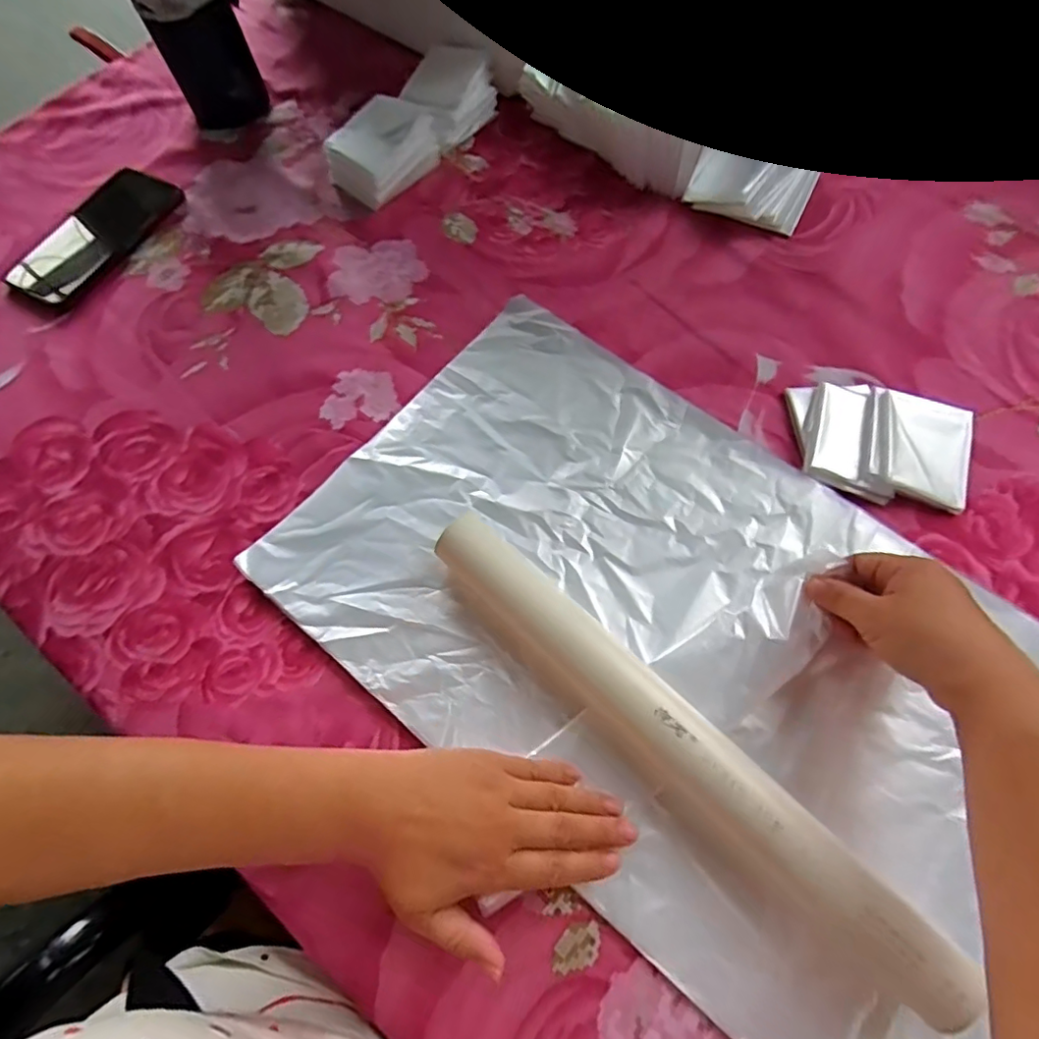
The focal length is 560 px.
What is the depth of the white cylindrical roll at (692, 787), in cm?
32.3
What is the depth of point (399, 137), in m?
0.51
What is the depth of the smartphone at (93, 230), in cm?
51.6
